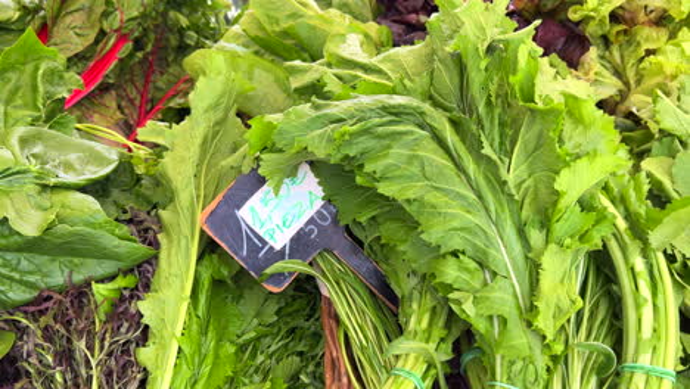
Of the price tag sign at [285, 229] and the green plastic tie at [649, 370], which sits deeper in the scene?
The price tag sign is farther.
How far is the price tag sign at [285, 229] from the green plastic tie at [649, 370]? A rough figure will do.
About 38 cm, straight-line.
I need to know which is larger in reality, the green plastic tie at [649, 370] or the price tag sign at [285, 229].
Going with the price tag sign.
